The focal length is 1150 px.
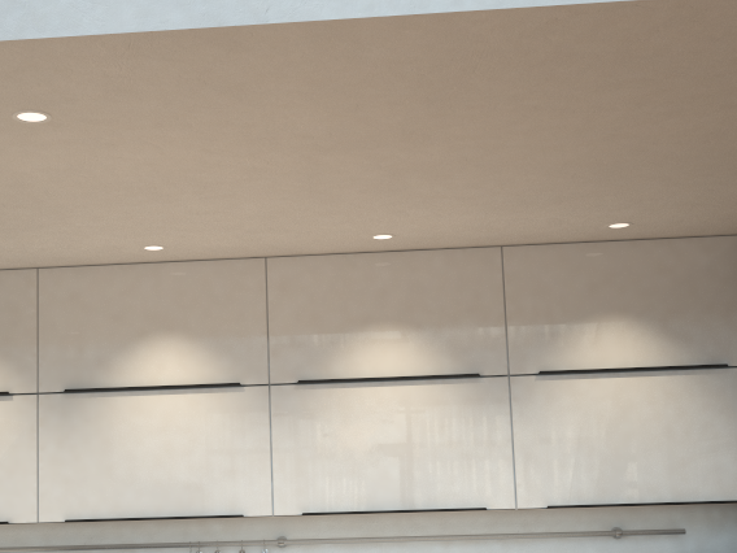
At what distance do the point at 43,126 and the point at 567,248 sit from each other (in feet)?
7.05

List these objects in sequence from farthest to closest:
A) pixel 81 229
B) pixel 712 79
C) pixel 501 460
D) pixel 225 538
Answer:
pixel 225 538 → pixel 501 460 → pixel 81 229 → pixel 712 79

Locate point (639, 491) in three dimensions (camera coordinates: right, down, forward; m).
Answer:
(0.94, 0.75, 4.06)

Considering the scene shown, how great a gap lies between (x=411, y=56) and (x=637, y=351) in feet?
6.85

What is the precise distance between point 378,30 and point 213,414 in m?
2.19

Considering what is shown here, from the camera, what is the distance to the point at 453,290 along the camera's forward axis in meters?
4.20

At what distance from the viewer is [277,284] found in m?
4.22

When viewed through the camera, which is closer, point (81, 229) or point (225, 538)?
point (81, 229)

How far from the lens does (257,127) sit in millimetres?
2786

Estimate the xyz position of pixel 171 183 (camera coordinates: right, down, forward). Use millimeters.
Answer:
(-553, -261, 3226)

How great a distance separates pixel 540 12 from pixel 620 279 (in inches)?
83.8

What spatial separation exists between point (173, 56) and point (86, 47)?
175mm

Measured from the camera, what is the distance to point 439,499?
4062 mm

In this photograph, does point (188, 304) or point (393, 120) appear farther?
point (188, 304)

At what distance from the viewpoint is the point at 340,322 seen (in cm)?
419

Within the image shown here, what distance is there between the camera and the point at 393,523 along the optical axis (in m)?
4.36

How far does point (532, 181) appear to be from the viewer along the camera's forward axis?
133 inches

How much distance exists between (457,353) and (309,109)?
1.68 m

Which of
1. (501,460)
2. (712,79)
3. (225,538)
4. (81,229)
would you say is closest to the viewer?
(712,79)

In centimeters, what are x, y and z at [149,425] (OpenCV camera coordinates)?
(-80, 54, 412)

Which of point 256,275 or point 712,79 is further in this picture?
point 256,275

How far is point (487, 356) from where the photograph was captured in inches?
164

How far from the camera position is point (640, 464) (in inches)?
161
